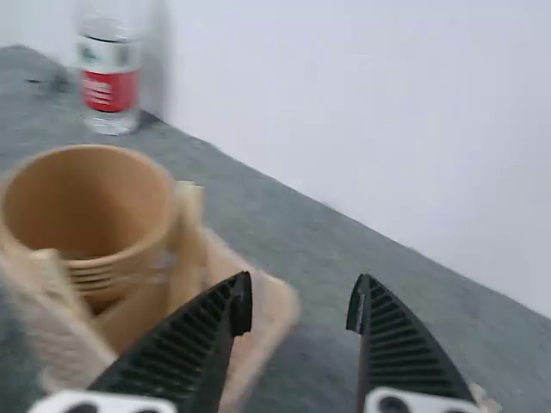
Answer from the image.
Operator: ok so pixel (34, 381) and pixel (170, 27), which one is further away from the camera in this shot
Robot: pixel (170, 27)
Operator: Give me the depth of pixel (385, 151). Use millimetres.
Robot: 417 mm
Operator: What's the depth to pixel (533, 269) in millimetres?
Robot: 412 mm
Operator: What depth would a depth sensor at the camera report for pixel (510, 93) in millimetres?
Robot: 336 mm
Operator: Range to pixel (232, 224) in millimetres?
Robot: 431 mm
